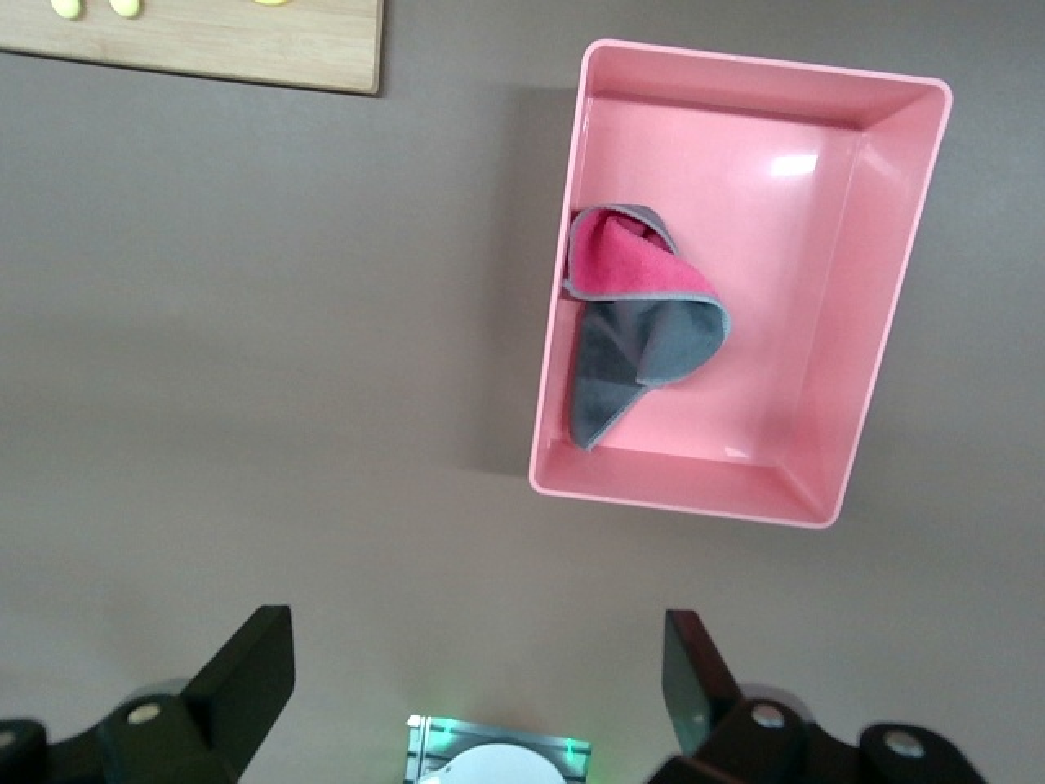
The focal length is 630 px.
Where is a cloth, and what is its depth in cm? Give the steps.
Location: (640, 311)
Endpoints: (578, 327), (729, 323)
Apparent size = √((729 − 578)² + (327 − 323)²) = 151 px
True size ≈ 12.7 cm
Depth = focal length × true size ÷ apparent size = 630 × 12.7 ÷ 151 = 53.0 cm
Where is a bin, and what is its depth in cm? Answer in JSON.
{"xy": [818, 327], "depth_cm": 54.2}
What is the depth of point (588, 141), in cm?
51.5
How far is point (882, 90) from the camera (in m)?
0.43
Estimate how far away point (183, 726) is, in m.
0.10
